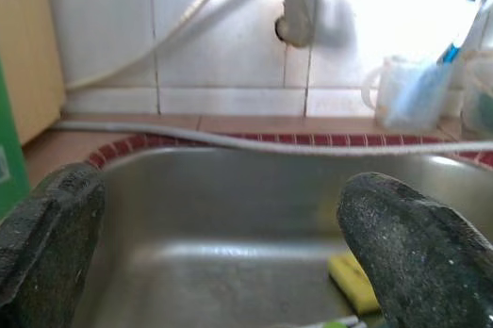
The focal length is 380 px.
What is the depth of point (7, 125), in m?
0.28
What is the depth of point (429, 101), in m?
0.41
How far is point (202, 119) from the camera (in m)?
0.48
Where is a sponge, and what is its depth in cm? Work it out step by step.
Pixel: (347, 271)
Endpoints: (335, 255), (372, 312)
Span in pixels = √((372 - 335)² + (312 - 255)²) = 68 px
Real span ≈ 6.9 cm
Distance from the camera = focal length · real span / span in pixels = 380 · 6.9 / 68 = 38.6 cm
